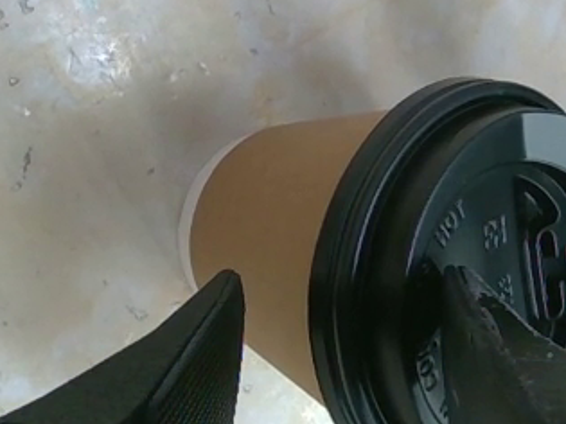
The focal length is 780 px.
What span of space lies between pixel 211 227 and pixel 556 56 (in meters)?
0.184

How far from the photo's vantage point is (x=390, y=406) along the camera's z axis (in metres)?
0.147

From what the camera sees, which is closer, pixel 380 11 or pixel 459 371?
pixel 459 371

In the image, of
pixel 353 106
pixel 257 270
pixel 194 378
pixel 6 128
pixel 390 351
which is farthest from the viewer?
pixel 353 106

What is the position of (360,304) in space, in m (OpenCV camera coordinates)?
(0.015, 0.017, 0.144)

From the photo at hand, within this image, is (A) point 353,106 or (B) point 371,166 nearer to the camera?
(B) point 371,166

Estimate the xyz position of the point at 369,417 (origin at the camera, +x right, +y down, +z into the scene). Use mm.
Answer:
(17, 39, 148)

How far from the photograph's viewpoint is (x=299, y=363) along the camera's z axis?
0.161 metres

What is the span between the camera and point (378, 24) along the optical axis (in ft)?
0.846

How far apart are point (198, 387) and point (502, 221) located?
8.1 cm

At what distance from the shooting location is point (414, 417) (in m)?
0.145

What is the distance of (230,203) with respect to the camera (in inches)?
7.60

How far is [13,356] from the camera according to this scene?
0.676ft

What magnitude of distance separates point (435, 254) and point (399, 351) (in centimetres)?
1.9

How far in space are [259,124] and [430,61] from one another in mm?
75

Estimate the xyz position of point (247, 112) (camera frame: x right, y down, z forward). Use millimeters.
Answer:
(-10, -30, 235)

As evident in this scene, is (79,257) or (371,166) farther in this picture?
(79,257)

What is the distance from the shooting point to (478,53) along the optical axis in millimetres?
286

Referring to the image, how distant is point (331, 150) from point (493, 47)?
0.150 meters

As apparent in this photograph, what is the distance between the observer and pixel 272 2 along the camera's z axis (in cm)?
23.5

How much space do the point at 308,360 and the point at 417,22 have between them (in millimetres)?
154

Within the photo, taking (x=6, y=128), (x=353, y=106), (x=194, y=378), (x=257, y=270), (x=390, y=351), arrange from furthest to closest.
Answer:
(x=353, y=106) → (x=6, y=128) → (x=257, y=270) → (x=390, y=351) → (x=194, y=378)

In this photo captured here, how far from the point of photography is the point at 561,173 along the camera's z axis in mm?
162
